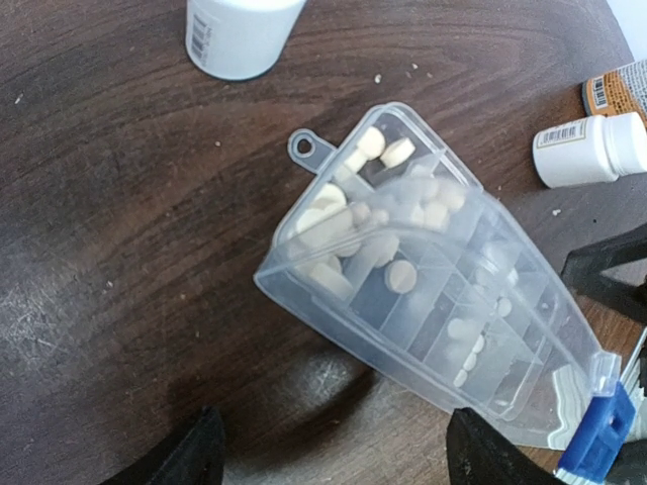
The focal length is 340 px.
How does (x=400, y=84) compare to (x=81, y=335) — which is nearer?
(x=81, y=335)

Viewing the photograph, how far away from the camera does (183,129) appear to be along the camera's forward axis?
9.3cm

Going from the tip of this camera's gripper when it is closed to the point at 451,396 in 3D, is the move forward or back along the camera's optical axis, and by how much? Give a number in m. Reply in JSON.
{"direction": "forward", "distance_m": 0.027}

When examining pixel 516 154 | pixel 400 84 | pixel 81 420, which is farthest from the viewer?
pixel 516 154

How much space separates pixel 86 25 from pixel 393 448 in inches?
7.69

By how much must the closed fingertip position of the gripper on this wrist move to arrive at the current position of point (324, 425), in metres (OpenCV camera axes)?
(-0.004, 0.008, 0.016)

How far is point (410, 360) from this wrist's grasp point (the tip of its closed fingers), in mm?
36

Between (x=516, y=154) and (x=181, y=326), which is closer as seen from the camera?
(x=181, y=326)

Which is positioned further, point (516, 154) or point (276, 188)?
point (516, 154)

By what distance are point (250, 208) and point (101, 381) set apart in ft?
0.236

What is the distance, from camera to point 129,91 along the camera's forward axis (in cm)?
8.6

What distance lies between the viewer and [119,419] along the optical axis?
8.4 centimetres

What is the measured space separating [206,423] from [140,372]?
0.026 metres

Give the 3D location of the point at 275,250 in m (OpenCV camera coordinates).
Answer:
(-0.017, -0.001, 0.103)

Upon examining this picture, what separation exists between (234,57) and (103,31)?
2.07 inches

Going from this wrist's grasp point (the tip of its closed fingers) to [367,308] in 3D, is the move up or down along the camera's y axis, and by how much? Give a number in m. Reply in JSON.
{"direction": "up", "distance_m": 0.035}

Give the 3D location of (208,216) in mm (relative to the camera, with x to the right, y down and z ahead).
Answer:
(-37, -11, 97)

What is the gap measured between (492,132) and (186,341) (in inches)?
6.06

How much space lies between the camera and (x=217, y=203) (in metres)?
0.098

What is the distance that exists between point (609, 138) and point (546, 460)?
0.657 feet

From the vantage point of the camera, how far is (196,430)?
0.258ft

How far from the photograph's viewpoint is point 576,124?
0.126 m

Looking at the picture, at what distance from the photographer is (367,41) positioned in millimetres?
118

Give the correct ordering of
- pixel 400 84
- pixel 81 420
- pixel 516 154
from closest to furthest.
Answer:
1. pixel 81 420
2. pixel 400 84
3. pixel 516 154

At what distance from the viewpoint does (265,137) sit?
0.338ft

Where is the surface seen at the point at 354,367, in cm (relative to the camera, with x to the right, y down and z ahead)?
(0.8, 4.0, 11.4)

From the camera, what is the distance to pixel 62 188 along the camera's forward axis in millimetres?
79
